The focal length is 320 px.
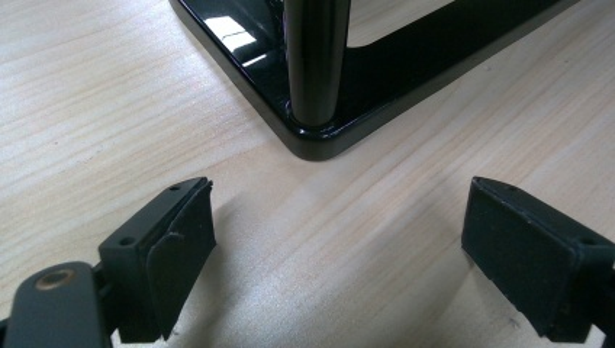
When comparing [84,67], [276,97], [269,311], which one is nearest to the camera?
[269,311]

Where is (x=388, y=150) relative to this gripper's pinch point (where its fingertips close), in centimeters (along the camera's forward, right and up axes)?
(0.5, 2.0, 1.7)

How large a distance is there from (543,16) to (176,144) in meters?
0.17

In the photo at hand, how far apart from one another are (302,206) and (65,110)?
4.11 inches

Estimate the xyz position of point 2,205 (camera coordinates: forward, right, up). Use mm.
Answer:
(107, -104, -11)

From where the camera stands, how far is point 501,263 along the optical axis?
75mm

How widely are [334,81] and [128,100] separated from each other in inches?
3.52

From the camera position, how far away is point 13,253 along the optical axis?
0.10m

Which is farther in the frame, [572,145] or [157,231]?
[572,145]

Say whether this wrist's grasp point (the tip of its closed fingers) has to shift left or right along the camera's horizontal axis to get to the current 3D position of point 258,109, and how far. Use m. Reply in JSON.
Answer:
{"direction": "left", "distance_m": 0.029}

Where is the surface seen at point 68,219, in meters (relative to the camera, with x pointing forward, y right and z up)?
(0.105, -0.080, -0.015)

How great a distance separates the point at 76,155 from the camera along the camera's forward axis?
11.6 centimetres

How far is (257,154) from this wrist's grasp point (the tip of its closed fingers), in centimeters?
3.2

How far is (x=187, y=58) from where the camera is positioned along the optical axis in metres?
0.14

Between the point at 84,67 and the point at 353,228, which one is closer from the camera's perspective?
the point at 353,228

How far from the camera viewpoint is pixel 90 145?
11.9 centimetres

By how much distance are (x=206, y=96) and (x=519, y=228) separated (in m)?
0.12

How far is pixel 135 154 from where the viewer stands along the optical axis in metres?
0.12

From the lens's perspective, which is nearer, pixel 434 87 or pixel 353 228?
pixel 353 228

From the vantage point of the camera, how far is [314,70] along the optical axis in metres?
0.09

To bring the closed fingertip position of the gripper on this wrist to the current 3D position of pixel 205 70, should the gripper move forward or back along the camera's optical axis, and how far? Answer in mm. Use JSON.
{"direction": "forward", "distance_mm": 24}

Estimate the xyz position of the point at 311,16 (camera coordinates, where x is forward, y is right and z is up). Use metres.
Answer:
(0.073, 0.001, 0.037)

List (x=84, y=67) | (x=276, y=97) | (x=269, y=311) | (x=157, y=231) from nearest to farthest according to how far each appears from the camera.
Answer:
(x=157, y=231) < (x=269, y=311) < (x=276, y=97) < (x=84, y=67)

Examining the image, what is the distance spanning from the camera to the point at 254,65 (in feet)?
0.40

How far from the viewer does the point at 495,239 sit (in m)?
0.08

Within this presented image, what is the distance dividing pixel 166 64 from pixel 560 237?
0.15 metres

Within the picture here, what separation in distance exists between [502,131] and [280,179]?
0.09 metres
